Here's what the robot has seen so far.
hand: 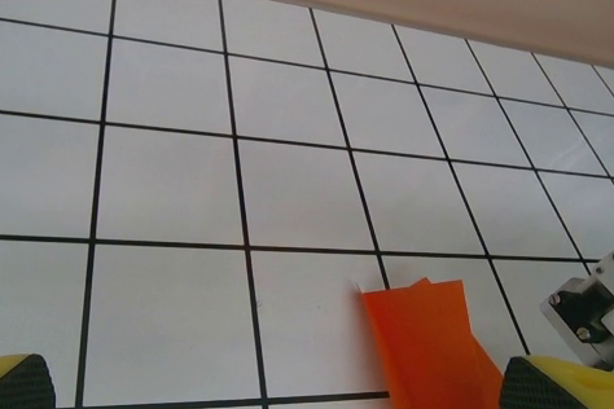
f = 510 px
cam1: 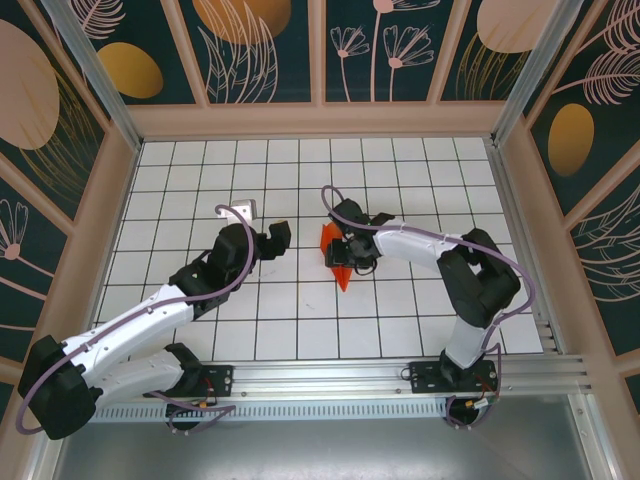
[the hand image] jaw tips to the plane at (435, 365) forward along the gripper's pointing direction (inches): 7
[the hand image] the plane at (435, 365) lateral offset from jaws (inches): 4 to the right
